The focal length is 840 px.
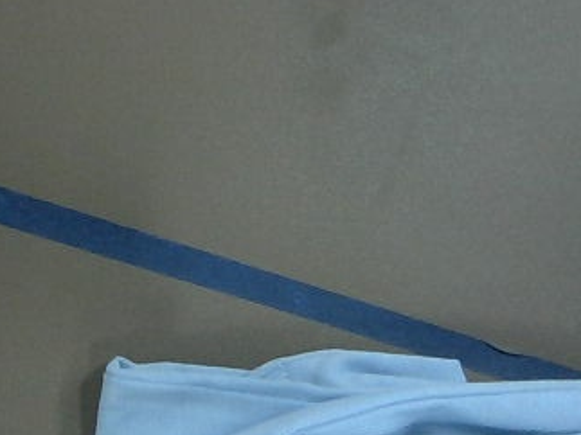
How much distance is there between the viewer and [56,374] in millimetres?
219

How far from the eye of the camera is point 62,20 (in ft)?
0.777

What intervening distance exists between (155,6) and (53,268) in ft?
0.281

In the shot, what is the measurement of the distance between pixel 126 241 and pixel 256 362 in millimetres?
50

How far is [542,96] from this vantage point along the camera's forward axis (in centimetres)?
30.0

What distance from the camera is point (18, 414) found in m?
0.213

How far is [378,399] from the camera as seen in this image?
0.230m

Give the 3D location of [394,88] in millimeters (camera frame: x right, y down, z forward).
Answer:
(34, -42, 277)

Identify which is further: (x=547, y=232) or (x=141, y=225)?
(x=547, y=232)

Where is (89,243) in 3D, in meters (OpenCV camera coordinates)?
(-0.056, 0.007, 0.228)

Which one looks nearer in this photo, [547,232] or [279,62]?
[279,62]

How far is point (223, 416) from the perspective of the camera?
220 millimetres

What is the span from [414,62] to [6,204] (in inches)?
5.55

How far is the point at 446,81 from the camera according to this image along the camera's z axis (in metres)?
0.285

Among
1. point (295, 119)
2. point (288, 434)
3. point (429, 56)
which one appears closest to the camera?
point (288, 434)

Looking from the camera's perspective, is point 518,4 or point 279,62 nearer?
point 279,62

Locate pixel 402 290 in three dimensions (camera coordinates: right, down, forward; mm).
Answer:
(34, 22, 265)

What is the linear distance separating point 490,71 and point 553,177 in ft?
0.137

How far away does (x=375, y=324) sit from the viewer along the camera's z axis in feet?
0.846

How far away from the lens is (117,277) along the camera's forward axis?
0.755ft

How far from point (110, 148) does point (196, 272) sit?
43 mm

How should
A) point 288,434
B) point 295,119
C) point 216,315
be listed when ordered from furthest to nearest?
point 295,119 > point 216,315 > point 288,434

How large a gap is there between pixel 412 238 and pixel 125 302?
95 mm
